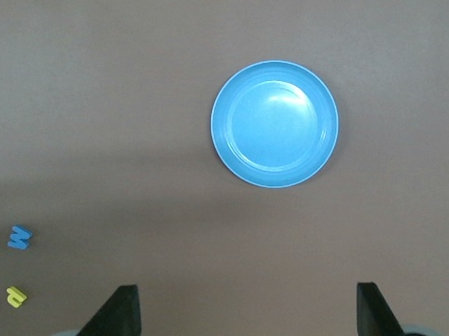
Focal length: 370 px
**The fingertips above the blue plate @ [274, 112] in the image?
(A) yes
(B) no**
B

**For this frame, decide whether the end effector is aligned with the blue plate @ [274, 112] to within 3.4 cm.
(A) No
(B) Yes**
A

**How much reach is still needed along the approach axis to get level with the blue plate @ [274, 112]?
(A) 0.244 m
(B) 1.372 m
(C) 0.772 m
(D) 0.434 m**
D

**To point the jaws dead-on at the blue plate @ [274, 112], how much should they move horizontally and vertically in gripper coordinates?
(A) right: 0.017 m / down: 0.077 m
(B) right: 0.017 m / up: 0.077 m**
B

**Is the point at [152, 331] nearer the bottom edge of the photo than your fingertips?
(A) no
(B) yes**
B

